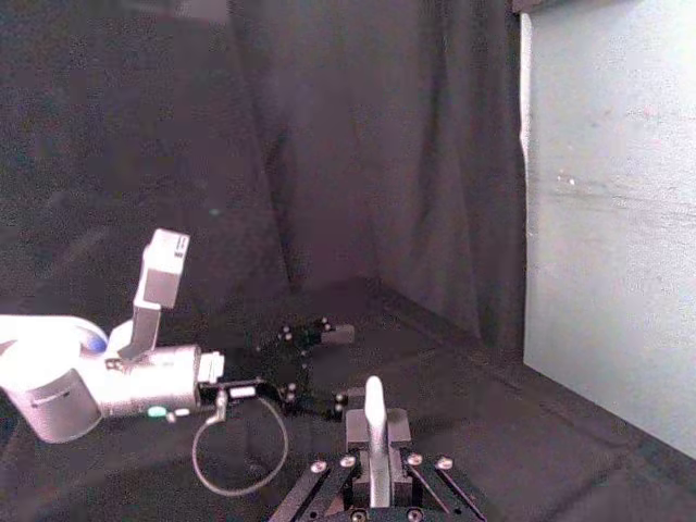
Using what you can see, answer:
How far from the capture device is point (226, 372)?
388mm

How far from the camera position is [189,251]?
77.6 cm

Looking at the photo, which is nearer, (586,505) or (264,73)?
(586,505)

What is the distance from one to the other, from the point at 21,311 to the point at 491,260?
87.1 centimetres

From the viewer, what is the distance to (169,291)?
30.1cm

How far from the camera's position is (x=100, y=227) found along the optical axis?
28.10 inches

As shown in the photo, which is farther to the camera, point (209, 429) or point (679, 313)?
point (679, 313)

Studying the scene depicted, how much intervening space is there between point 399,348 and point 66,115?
0.618 metres

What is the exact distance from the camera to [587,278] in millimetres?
782

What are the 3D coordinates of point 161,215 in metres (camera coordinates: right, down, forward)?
(-0.322, -0.080, 0.740)

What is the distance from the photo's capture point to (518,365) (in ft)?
1.817

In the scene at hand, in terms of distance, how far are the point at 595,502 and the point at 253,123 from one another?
69.8cm

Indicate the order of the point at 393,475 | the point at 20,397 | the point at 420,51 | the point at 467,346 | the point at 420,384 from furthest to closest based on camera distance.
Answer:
the point at 420,51
the point at 467,346
the point at 420,384
the point at 20,397
the point at 393,475

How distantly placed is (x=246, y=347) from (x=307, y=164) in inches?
18.64

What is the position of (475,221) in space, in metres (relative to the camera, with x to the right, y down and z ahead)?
(0.264, -0.083, 0.880)

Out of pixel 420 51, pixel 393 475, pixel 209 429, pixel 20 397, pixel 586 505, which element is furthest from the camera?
pixel 420 51

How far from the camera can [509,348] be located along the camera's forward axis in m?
0.945

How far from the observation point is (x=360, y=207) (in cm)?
86.4

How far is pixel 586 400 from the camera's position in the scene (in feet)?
1.563

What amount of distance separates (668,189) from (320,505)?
73.0cm

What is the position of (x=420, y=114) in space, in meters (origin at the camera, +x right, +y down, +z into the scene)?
(0.138, -0.279, 0.809)

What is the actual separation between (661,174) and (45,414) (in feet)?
2.658

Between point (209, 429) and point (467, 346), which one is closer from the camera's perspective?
point (209, 429)
